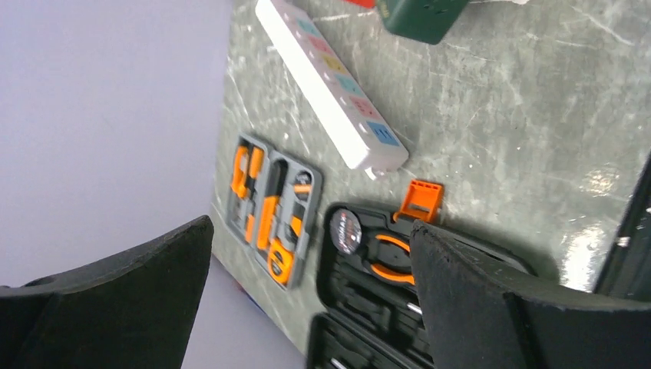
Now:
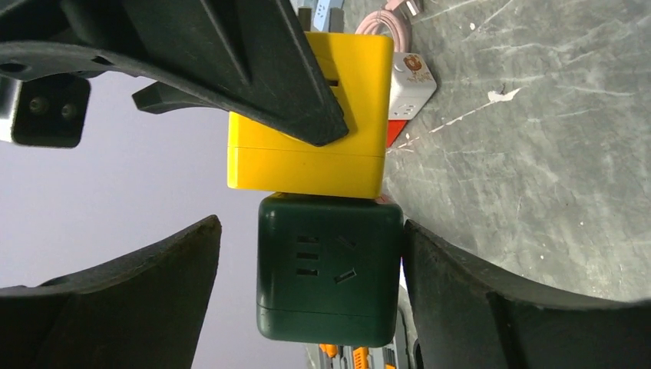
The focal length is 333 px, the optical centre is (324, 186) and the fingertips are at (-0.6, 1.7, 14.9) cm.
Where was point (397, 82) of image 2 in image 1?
out of view
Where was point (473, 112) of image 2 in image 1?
[478, 3]
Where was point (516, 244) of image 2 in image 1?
[454, 148]
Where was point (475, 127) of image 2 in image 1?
[472, 20]
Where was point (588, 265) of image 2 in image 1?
[504, 183]
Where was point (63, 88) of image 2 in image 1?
out of view
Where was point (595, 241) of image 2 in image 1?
[521, 165]
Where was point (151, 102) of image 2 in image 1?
out of view
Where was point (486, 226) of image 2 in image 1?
[435, 124]
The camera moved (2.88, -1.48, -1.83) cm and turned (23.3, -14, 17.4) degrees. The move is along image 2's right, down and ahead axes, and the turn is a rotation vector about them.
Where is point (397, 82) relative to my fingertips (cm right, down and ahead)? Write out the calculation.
In image 1: out of view, so can't triangulate
Depth by eye ≈ 35.3 cm
Right of the camera = (x - centre x) · depth / focal length = (397 - 324) · 35.3 / 333 = 7.7 cm
Down from the camera = (y - centre y) · depth / focal length = (82 - 186) · 35.3 / 333 = -11.0 cm
From the fingertips = (right, down, depth) - fingertips = (7.7, -11.0, 35.3) - (-0.6, 1.7, 14.9) = (8.3, -12.7, 20.4) cm
Would the fingertips close on that exact spot? no
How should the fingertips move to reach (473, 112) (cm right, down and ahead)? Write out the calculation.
In image 1: (478, 3)
Lens distortion: small
Corrected for the turn = (478, 3) rotated by (-23.3, 14, -17.4) degrees = (512, 94)
Disparity in x = 512 - 473 = 39 px
Pixels from centre = 512 - 324 = 188 px
Depth = (focal length · move right - pixels from centre · move ahead) / disparity = (333 · 2.88 - 188 · (-1.83)) / 39 = (959.04 - (-344.04)) / 39 = 1303.08 / 39 = 33.4 cm
Right of the camera = (x - centre x) · depth / focal length = (473 - 324) · 33.4 / 333 = 14.9 cm
Down from the camera = (y - centre y) · depth / focal length = (112 - 186) · 33.4 / 333 = -7.4 cm
From the fingertips = (right, down, depth) - fingertips = (14.9, -7.4, 33.4) - (-0.6, 1.7, 14.9) = (15.5, -9.1, 18.5) cm
Would the fingertips close on that exact spot? no
